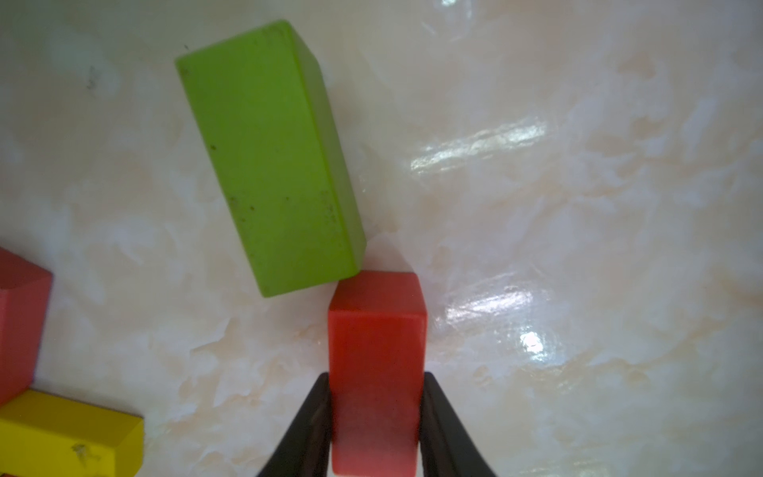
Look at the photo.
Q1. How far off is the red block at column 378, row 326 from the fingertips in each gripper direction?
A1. 0.000 metres right, 0.032 metres up and 0.006 metres back to reach the red block at column 378, row 326.

